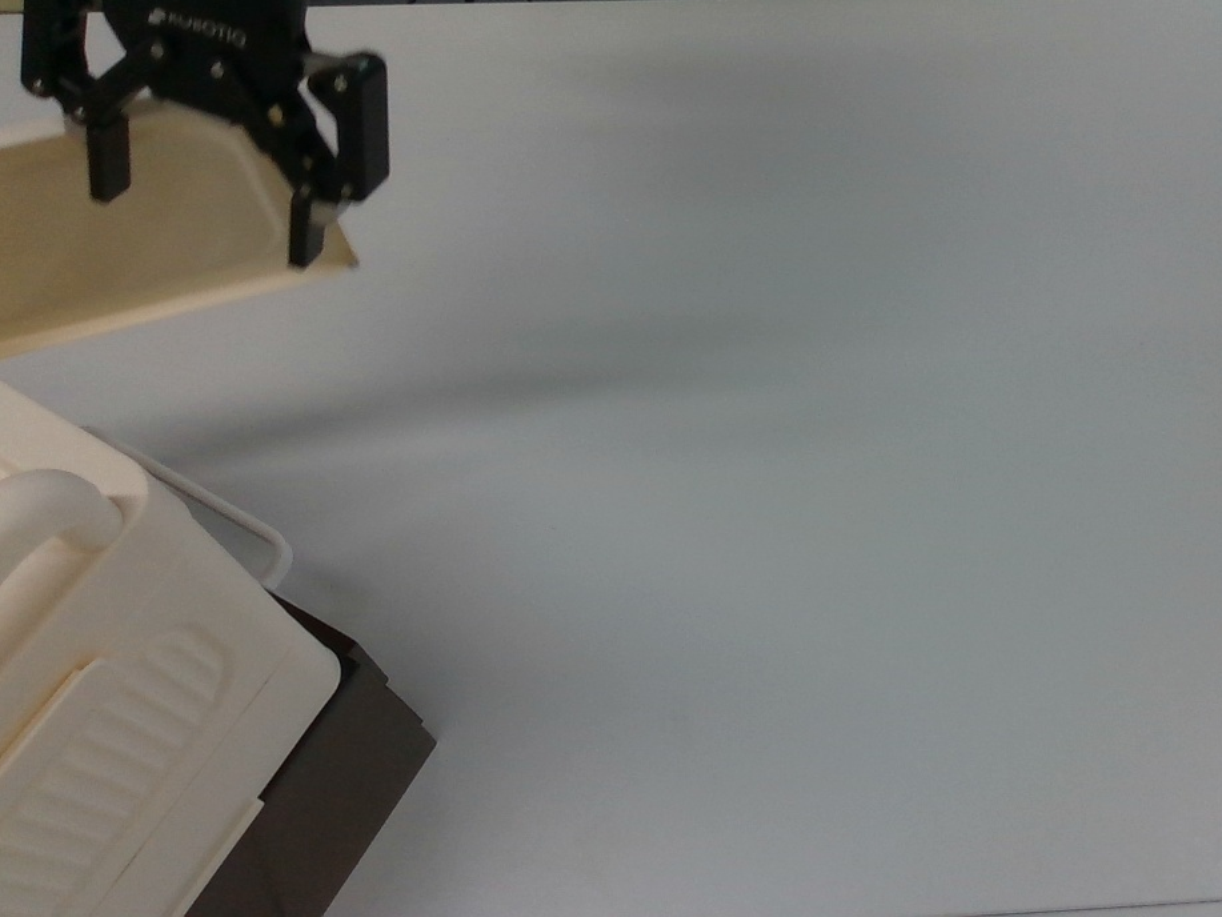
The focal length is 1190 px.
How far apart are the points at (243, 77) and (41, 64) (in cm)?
9.1
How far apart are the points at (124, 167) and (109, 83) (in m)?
0.060
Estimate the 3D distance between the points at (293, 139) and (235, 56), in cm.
3.8
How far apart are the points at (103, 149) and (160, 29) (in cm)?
7.4
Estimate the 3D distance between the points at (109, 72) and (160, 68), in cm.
2.0
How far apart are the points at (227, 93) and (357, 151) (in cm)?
5.4
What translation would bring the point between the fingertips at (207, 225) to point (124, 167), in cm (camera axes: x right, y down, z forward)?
-3.7, -2.6, -0.2
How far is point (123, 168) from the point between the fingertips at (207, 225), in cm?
4.5
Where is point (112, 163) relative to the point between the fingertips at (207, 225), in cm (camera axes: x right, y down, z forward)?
-3.7, -2.6, -1.2
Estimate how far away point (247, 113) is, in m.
0.484
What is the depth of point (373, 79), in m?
0.490
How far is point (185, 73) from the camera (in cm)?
48.5
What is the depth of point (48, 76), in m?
0.496
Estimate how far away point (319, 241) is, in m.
0.527
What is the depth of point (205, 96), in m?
0.490
